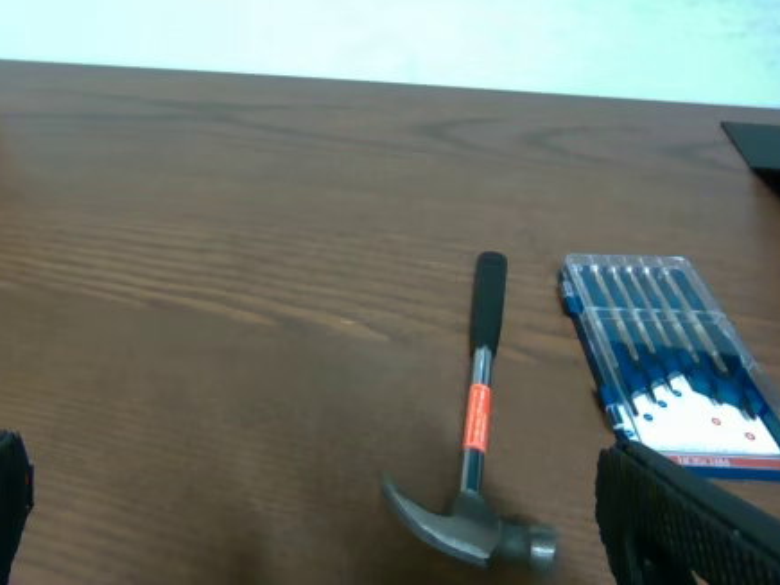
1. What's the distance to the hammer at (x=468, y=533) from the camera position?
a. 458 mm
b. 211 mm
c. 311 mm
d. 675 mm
b
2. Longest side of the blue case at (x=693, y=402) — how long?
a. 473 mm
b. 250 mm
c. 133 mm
c
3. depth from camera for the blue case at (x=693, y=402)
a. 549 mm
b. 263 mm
b
